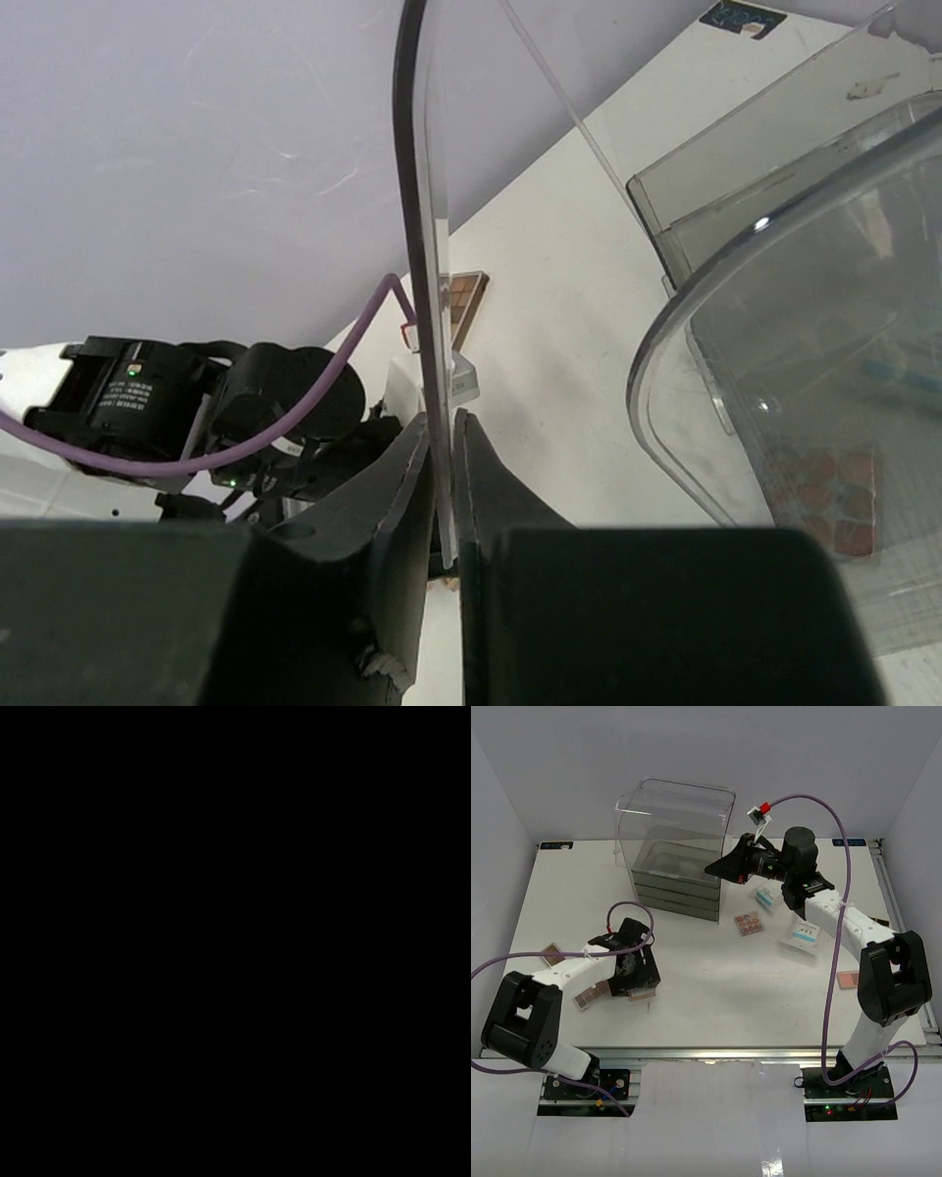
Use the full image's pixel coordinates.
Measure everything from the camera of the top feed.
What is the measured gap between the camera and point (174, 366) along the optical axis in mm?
336

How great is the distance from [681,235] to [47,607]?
0.32m

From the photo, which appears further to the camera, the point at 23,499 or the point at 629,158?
the point at 629,158

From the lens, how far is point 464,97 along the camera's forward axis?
67.3cm

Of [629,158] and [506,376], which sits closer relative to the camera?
[506,376]

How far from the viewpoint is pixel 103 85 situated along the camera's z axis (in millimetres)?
556

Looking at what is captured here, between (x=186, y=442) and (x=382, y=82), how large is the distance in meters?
0.48

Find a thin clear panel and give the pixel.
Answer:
(419, 220)

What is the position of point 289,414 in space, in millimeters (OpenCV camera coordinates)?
(-94, 28, 296)

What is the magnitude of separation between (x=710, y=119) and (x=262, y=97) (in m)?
0.46

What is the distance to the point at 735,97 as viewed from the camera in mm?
562

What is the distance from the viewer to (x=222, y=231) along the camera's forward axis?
0.69 m

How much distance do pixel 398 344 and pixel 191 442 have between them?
0.38 meters

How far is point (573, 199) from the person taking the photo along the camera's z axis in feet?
2.09

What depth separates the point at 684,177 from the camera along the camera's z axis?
0.32 m

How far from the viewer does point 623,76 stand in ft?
2.34

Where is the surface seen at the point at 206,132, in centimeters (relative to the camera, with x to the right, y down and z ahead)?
(-28.5, -24.6, 61.5)

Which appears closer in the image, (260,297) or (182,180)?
(182,180)
